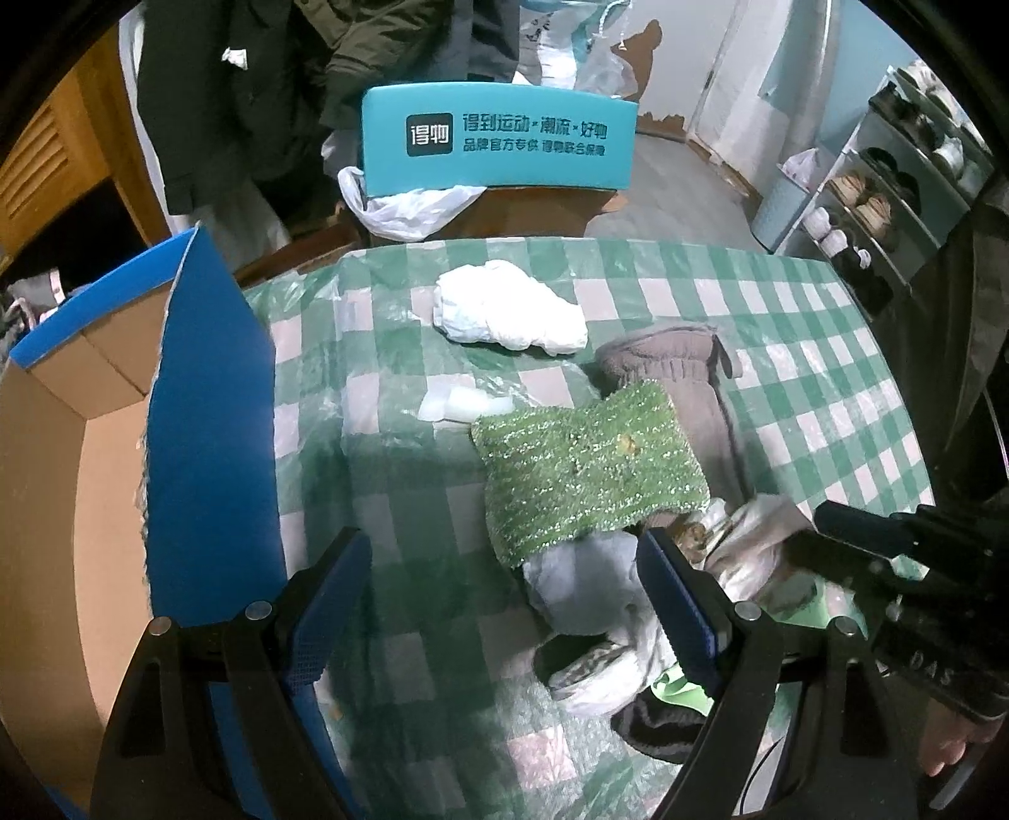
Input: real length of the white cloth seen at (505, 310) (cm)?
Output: Approximately 9.0 cm.
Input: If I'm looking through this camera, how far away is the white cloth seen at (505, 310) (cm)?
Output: Around 21.7 cm.
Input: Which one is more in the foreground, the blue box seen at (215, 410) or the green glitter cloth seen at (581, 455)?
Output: The blue box sits closer.
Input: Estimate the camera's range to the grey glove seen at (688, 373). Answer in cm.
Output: Depth: 20.2 cm.
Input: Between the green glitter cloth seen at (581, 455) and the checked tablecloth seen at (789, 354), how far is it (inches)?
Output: About 10.7 in.
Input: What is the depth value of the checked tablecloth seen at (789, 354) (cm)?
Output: 29.0 cm or so.
